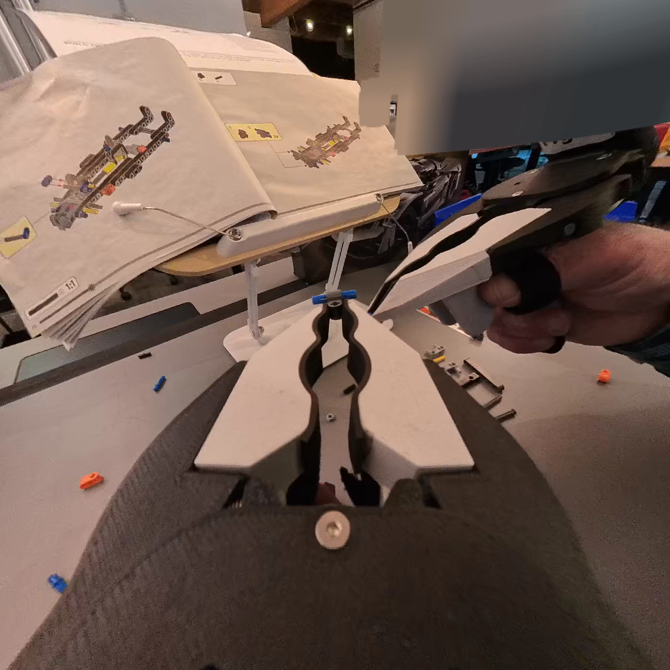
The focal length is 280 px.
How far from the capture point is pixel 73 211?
0.753 feet

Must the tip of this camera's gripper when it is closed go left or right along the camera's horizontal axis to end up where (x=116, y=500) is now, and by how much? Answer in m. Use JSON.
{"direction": "left", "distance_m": 0.045}

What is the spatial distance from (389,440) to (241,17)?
5.52 meters

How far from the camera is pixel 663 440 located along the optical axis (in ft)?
0.81

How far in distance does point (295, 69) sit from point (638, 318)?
1.531 feet

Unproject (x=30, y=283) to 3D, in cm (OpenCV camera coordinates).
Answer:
(-25.1, -4.2, 23.2)

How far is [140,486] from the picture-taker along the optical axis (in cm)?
5.9

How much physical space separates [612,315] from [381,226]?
0.46 m

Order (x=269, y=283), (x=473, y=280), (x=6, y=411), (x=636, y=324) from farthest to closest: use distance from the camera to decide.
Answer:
(x=269, y=283) → (x=6, y=411) → (x=636, y=324) → (x=473, y=280)

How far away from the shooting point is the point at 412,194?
0.56 metres

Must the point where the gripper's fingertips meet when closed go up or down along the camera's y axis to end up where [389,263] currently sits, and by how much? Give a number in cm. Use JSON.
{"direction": "up", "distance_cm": 14.3}

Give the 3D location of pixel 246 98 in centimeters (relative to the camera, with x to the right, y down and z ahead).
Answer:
(-10.0, -26.6, 31.7)

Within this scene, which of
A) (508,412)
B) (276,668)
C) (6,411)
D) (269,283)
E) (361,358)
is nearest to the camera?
(276,668)

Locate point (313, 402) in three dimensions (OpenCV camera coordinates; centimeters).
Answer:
(-0.6, 1.9, 7.9)

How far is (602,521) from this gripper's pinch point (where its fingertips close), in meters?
0.25

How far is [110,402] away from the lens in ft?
1.12

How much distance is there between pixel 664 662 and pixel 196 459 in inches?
10.50

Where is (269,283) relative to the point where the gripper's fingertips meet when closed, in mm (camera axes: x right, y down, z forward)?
(-138, -94, 442)

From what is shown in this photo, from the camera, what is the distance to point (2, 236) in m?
0.23

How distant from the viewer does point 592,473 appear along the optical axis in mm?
231

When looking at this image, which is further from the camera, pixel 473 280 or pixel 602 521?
pixel 602 521

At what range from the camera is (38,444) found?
0.983ft

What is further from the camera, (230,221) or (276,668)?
(230,221)

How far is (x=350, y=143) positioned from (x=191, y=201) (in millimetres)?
237

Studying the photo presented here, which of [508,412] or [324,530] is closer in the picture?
[324,530]

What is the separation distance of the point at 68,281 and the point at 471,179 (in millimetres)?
3698

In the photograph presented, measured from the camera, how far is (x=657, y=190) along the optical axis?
1.30 m
